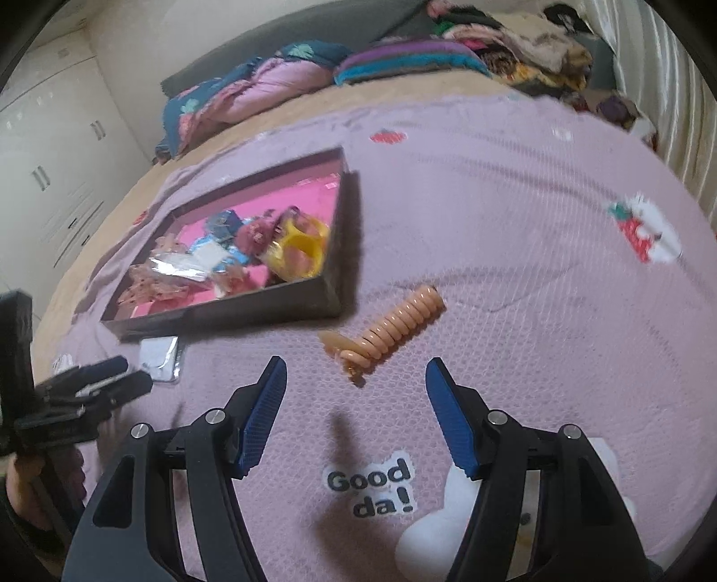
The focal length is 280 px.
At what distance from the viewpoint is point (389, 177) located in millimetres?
284

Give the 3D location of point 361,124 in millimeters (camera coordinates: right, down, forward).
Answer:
(10, -311, 437)

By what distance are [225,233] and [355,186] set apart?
0.512 feet

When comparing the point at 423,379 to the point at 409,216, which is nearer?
the point at 423,379

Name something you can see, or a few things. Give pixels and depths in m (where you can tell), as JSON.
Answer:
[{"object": "springy coil tie", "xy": [389, 331]}, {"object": "bed", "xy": [516, 188], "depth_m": 0.220}]

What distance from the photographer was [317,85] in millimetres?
1002

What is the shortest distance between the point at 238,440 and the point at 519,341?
150 mm

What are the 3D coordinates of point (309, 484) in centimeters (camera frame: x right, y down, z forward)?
(-2.6, 10.6, 12.5)

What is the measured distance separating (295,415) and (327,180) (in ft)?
0.92

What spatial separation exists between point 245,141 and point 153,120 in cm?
237.2

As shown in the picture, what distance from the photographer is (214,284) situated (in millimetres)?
248

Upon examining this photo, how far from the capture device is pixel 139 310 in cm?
27.5

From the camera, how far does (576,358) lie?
121 mm

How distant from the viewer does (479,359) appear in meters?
0.14

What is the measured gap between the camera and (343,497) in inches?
4.60

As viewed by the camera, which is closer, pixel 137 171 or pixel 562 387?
pixel 562 387

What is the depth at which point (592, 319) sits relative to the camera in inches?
5.11
